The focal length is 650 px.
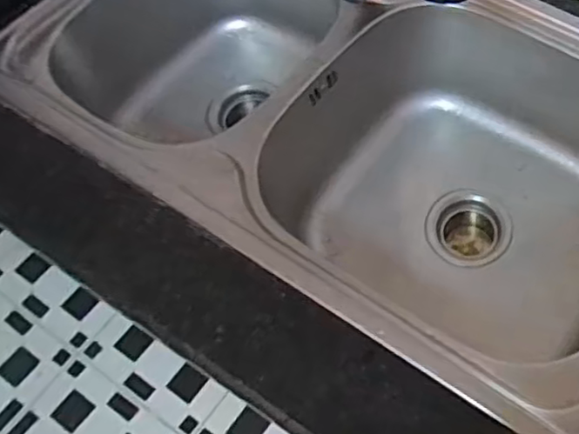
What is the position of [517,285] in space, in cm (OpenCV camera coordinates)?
(27.8, 8.5, 76.1)

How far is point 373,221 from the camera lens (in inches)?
34.37

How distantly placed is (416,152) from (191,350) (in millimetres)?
412

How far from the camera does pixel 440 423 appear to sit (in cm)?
53.9

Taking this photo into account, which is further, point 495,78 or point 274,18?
point 274,18

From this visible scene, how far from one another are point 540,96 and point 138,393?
945mm

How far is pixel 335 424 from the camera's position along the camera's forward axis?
55.0 cm

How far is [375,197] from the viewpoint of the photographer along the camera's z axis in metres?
0.867

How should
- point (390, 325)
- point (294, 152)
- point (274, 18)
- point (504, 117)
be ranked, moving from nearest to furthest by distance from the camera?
point (390, 325)
point (294, 152)
point (504, 117)
point (274, 18)

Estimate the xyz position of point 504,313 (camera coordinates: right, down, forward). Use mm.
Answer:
(256, 116, 747)

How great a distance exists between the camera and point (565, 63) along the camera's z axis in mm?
783

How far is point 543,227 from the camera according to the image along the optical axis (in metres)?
0.777

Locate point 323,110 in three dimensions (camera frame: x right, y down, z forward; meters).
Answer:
(0.044, -0.128, 0.777)

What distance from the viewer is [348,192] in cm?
84.9

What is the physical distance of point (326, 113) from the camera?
786 millimetres

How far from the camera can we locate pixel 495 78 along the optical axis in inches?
32.54

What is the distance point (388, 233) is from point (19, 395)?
85.9cm

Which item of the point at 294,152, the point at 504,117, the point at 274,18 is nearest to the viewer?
the point at 294,152

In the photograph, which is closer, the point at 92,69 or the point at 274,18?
the point at 92,69

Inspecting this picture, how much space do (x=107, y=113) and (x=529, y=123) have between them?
1.844 feet

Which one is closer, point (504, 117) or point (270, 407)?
point (270, 407)

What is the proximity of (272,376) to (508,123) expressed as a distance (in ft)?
1.576

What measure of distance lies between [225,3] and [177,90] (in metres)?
0.138
